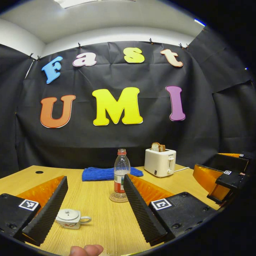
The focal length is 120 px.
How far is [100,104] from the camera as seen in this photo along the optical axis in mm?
761

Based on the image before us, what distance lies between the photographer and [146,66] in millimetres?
844

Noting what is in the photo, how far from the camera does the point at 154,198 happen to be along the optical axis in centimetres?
8.8

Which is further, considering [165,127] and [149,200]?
[165,127]

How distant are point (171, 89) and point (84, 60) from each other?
793mm

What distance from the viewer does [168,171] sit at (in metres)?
0.527

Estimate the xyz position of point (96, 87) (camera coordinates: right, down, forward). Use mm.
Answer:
(-217, -342, 777)

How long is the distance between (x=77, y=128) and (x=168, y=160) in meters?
0.610

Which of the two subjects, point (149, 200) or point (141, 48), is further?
point (141, 48)

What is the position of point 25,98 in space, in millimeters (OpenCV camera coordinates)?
(-871, -315, 657)

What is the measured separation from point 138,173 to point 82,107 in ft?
2.034

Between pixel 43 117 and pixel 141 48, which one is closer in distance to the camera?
pixel 43 117

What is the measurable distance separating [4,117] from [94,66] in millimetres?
895

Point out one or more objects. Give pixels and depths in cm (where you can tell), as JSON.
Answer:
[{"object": "table", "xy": [98, 206], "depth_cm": 28.0}, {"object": "teapot", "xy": [71, 218]}, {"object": "coaster", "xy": [117, 200], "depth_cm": 32.9}, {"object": "towel", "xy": [105, 173], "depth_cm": 57.2}, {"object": "bottle", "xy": [121, 175], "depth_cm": 34.5}]

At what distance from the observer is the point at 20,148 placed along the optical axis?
598 mm

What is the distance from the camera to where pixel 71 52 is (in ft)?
2.691

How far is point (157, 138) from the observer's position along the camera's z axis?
783mm

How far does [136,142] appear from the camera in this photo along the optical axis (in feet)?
2.474
